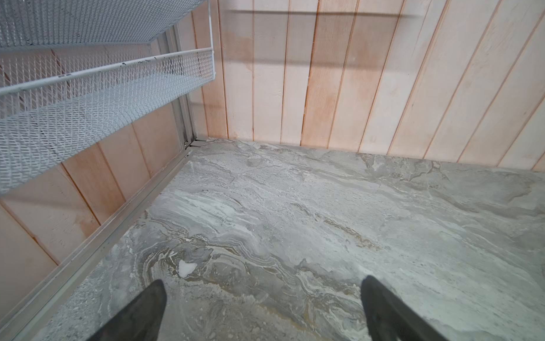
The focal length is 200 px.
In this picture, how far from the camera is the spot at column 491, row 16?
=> 34.8 cm
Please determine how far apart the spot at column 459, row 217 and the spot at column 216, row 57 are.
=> 50.7 cm
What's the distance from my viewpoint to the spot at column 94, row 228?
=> 29.9 cm
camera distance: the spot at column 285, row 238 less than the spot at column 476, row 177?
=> yep
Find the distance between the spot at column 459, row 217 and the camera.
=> 29.9 cm
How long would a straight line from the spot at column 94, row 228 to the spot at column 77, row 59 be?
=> 22.9 cm
